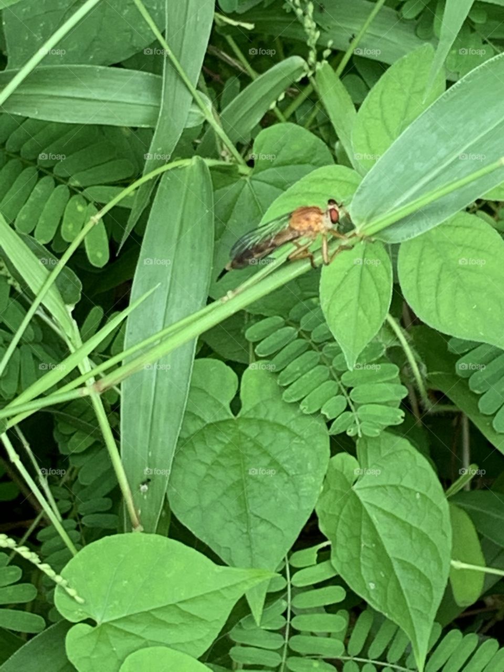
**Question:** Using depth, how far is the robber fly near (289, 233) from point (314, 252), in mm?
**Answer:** 5 millimetres or so.

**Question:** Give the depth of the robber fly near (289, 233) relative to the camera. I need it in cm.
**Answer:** The camera is 17.4 centimetres from the robber fly near (289, 233).

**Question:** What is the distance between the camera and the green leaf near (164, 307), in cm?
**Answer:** Its depth is about 19.8 centimetres.

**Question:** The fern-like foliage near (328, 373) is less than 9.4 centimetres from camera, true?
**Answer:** Nope.

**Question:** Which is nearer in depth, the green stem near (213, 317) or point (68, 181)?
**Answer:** The green stem near (213, 317) is closer.

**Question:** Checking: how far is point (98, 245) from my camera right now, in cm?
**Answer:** About 20.9 centimetres.

